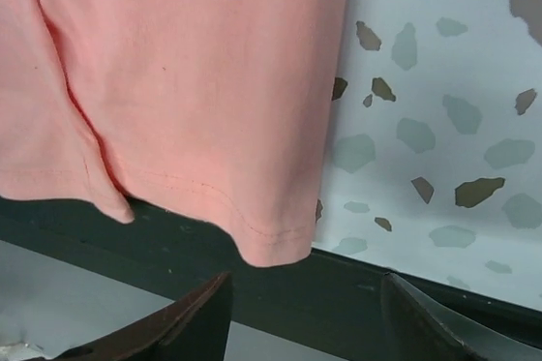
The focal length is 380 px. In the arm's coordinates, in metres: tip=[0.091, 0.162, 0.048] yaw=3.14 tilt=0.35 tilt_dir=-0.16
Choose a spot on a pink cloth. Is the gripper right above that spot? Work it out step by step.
Pink cloth: pixel (184, 104)
Where the gripper would land: (338, 206)
Error right in the picture ≈ -0.071 m
Error up in the picture ≈ 0.040 m
Picture right, in the arm's axes = (cos(yaw), sin(yaw)) = (cos(3.14), sin(3.14)) = (-1.000, 0.002)
Picture up, in the arm's axes = (-sin(yaw), cos(yaw)) = (-0.002, -1.000)
Move = error right · picture right + error up · picture up = -0.071 · (-1.000, 0.002) + 0.040 · (-0.002, -1.000) = (0.071, -0.040) m
Target = tip + move = (0.091, 0.162) + (0.071, -0.040) = (0.162, 0.122) m
Length of the move = √(0.071² + (-0.040)²) = 0.081 m
Lined up (within 0.02 m)? 0.081 ≥ 0.02, so no
